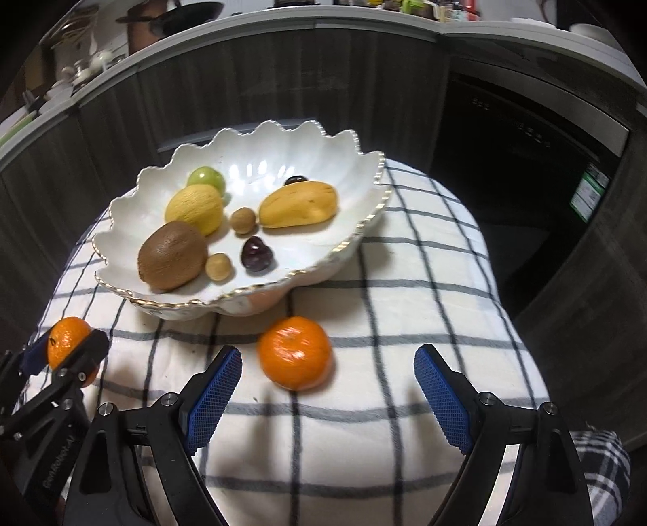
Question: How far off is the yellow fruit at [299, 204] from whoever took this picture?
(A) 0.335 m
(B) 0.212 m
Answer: B

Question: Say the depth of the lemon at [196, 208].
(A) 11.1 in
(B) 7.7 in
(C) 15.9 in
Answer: B

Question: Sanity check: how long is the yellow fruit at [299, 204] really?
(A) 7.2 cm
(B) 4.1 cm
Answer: A

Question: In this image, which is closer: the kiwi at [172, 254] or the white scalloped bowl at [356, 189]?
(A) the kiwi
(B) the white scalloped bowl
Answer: A

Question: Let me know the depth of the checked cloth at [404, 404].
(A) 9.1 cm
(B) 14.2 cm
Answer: B

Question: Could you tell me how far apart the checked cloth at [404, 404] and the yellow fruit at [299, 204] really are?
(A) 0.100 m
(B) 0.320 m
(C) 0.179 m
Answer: C

